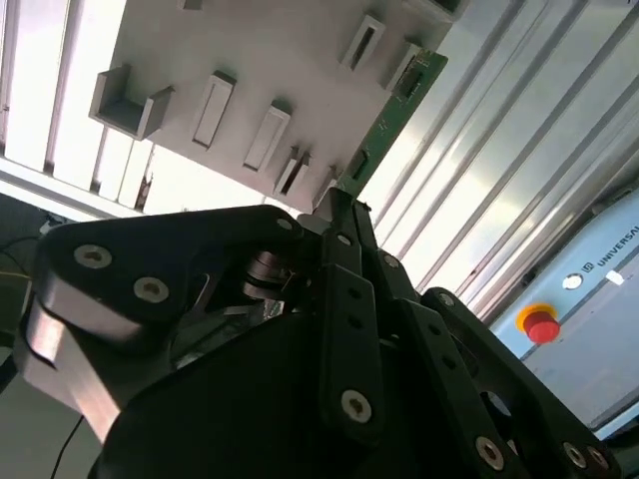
Operator: Which has more distance from the camera: the point at (250, 280) or the point at (575, 393)? Reply in plain English.
Robot: It's the point at (575, 393).
Operator: I'm trying to tell which is farther from the camera, the point at (343, 380) or the point at (501, 323). Reply in plain English.
Robot: The point at (501, 323) is the farther one.
Operator: Estimate the distance that separates the red stop button at (540, 327) and the point at (343, 380). [inches] Reply in plain English.
Robot: Estimated: 14.0 in.
Operator: What's the straight distance from the point at (273, 147) over to the point at (575, 393) in inches? Reply in plain English.
Robot: Straight line: 16.6 in.
Operator: Is the point at (273, 147) farther from the camera than the red stop button at (540, 327), or is it the other way around? Reply in plain English.
Robot: The red stop button at (540, 327) is farther.
Operator: Would you say the point at (428, 298) is behind the point at (425, 189), depth-wise, from the camera's view? Answer yes or no.
Robot: no
